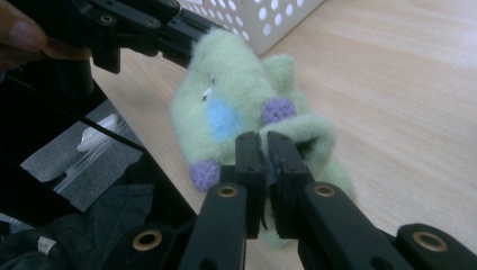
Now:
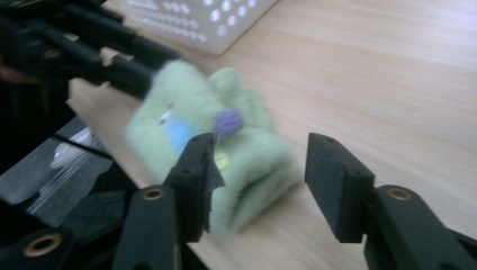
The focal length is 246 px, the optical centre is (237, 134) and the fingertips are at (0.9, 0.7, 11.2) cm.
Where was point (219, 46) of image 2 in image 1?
[262, 46]
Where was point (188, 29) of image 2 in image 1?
[232, 26]
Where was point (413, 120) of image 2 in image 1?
out of view
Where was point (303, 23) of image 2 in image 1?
[353, 25]
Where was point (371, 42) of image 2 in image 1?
[435, 50]
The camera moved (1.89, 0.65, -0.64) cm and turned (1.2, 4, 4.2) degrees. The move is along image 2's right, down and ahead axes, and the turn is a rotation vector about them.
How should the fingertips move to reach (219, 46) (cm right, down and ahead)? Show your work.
Same point in image 1: (262, 46)
Lens distortion: small
With the camera's turn undone = (262, 46) rotated by (-1.2, -4, -4.2) degrees = (238, 51)
Shift in x = 238 - 219 = 19 px
Pixels from centre = 238 - 237 = 1 px
Depth = (focal length · move right - pixels from centre · move ahead) / shift = (246 · 1.89 - 1 · (-0.64)) / 19 = (464.94 - (-0.64)) / 19 = 465.58 / 19 = 24.5 cm
Right of the camera = (x - centre x) · depth / focal length = (219 - 237) · 24.5 / 246 = -1.8 cm
Down from the camera = (y - centre y) · depth / focal length = (46 - 134) · 24.5 / 246 = -8.8 cm
From the fingertips = (right, down, depth) - fingertips = (-1.8, -8.8, 24.5) - (0.9, 0.7, 11.2) = (-2.7, -9.5, 13.3) cm
Would the fingertips close on that exact spot? no
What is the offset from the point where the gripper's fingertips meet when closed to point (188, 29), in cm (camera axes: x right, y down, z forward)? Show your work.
Same point in image 1: (232, 26)
Lens distortion: small
With the camera's turn undone = (232, 26) rotated by (-1.2, -4, -4.2) degrees = (207, 33)
Shift in x = 207 - 188 = 19 px
Pixels from centre = 207 - 237 = -30 px
Depth = (focal length · move right - pixels from centre · move ahead) / shift = (246 · 1.89 - (-30) · (-0.64)) / 19 = (464.94 - 19.2) / 19 = 445.74 / 19 = 23.5 cm
Right of the camera = (x - centre x) · depth / focal length = (188 - 237) · 23.5 / 246 = -4.7 cm
Down from the camera = (y - centre y) · depth / focal length = (29 - 134) · 23.5 / 246 = -10.0 cm
From the fingertips = (right, down, depth) - fingertips = (-4.7, -10.0, 23.5) - (0.9, 0.7, 11.2) = (-5.6, -10.7, 12.3) cm
Would the fingertips close on that exact spot? no
